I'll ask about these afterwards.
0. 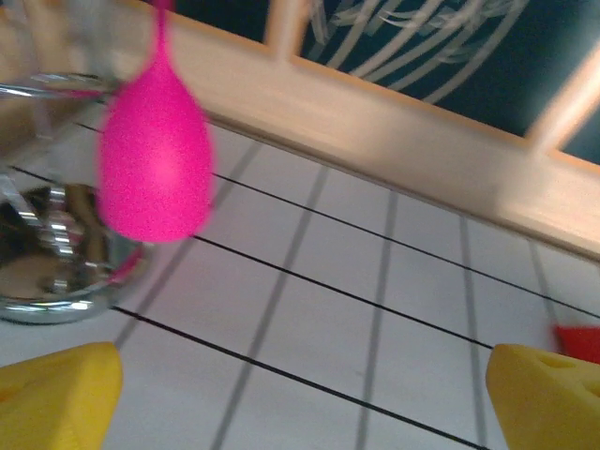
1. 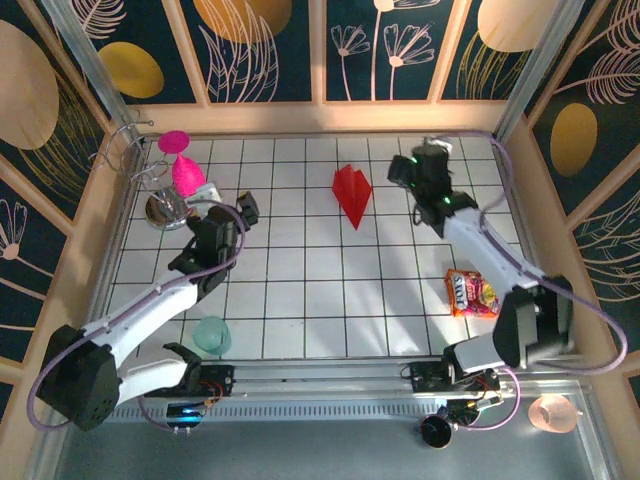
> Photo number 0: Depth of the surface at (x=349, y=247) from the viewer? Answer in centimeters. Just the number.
41.6
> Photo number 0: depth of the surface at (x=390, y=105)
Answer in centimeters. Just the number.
47.6
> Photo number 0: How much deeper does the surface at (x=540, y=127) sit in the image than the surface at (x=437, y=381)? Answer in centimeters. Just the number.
12.1
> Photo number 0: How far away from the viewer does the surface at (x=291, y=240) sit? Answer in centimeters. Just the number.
40.4
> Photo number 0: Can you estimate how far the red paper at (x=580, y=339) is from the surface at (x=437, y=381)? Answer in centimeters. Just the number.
17.3
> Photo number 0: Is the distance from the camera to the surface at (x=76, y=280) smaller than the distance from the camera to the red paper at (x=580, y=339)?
Yes.
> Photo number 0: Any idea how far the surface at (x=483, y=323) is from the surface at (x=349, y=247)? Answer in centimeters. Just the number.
16.0
